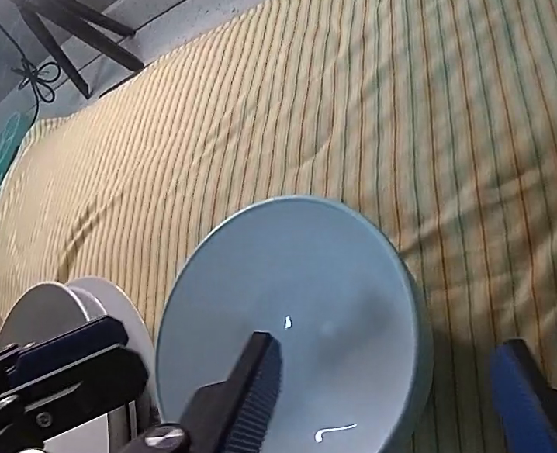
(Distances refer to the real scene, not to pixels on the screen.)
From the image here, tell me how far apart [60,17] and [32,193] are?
18.8cm

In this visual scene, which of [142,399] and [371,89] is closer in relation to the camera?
[142,399]

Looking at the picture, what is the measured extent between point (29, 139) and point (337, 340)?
54.9 cm

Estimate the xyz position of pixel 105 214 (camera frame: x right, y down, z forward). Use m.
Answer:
(-0.133, -0.009, 0.353)

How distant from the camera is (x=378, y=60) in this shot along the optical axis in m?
0.249

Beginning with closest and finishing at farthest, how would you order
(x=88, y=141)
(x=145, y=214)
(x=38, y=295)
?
(x=38, y=295)
(x=145, y=214)
(x=88, y=141)

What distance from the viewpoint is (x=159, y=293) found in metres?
0.285

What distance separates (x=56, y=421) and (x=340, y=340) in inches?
4.14

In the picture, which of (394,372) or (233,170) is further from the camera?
(233,170)

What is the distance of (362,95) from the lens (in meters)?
0.246

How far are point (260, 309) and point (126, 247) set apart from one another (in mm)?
164

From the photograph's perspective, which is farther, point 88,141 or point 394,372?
point 88,141

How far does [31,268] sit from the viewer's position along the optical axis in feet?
1.348

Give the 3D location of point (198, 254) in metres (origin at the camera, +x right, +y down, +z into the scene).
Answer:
(-0.032, 0.011, 0.192)

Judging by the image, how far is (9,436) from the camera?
115mm

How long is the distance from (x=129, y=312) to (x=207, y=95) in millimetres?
163

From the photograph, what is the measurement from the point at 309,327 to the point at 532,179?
0.109 m

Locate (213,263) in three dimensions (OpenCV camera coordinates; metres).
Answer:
(-0.026, 0.014, 0.191)

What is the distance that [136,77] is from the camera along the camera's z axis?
433 mm

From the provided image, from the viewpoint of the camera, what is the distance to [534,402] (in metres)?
0.079

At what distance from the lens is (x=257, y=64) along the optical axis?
0.314m

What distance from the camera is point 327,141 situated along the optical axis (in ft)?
0.819

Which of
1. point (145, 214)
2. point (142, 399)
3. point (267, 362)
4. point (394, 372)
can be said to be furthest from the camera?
point (145, 214)
